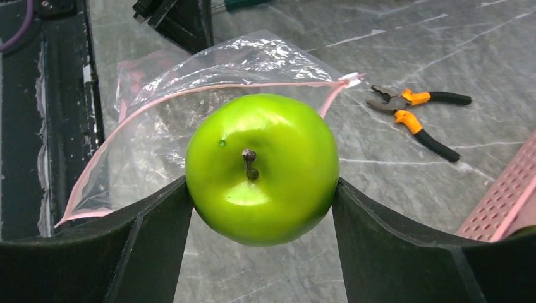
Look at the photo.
[INFO] breadth of the green apple at pixel <263, 168> (cm): 7.0
